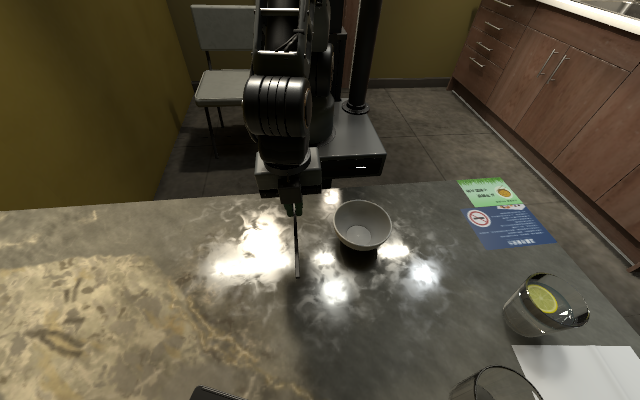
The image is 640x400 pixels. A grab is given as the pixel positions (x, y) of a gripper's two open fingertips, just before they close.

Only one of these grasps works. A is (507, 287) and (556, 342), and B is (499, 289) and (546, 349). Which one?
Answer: A

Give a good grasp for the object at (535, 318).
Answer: [[509, 286], [560, 339]]

